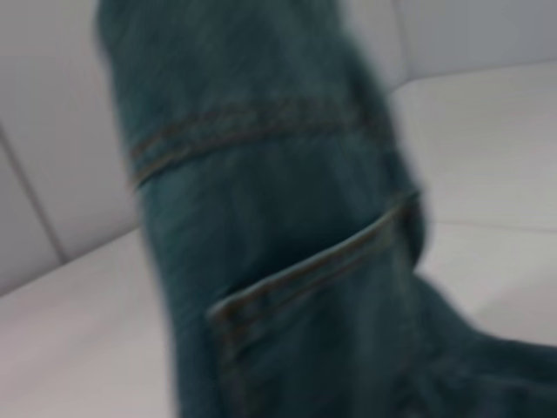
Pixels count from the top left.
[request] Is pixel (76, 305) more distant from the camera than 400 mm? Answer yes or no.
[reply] yes
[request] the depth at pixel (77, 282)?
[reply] 591 mm
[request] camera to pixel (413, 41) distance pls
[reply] 982 mm
